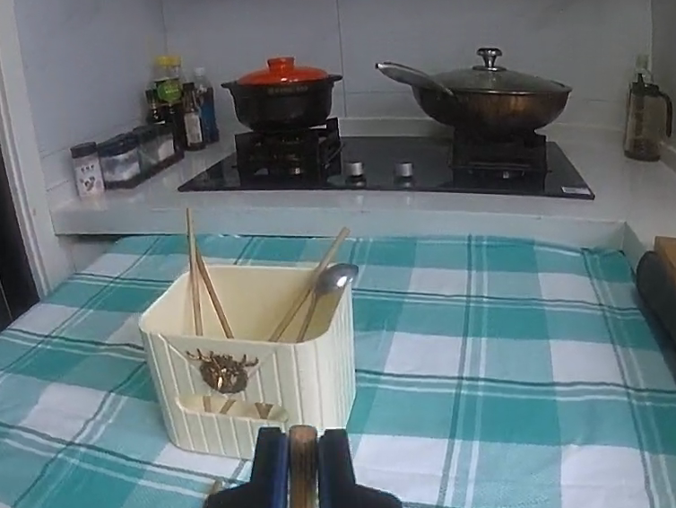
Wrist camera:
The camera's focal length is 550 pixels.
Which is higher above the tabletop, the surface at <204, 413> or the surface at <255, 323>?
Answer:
It's the surface at <255, 323>.
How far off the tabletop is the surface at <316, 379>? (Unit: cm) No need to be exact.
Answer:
Its height is 9 centimetres.
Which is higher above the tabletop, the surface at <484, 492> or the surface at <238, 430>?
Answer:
It's the surface at <238, 430>.
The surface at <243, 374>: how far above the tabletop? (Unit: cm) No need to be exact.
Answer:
It's 9 centimetres up.
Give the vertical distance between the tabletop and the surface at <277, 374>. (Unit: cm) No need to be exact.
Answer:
It's 9 centimetres up.
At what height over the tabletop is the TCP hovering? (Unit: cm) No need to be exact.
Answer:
The tips are 24 centimetres up.
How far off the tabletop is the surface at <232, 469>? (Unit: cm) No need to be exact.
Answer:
Its height is 0 centimetres.
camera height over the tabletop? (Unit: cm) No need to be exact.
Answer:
The camera is at 33 centimetres.
